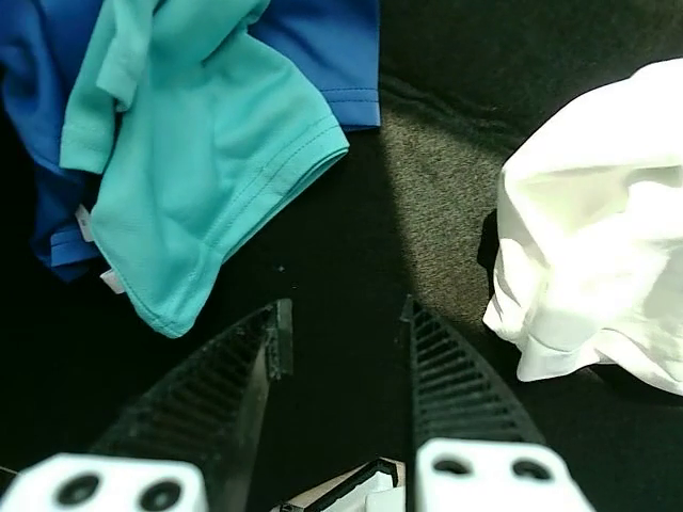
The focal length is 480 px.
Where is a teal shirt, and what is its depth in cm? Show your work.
Pixel: (226, 132)
Edges: (99, 193), (301, 74)
Apparent span = sqrt((301 - 99)^2 + (193 - 74)^2) = 234 px
True span ≈ 10.6 cm
Distance = focal length * true span / apparent span = 480 * 10.6 / 234 = 21.7 cm
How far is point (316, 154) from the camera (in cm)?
23.4
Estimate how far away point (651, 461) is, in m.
0.282
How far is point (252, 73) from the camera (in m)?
0.231
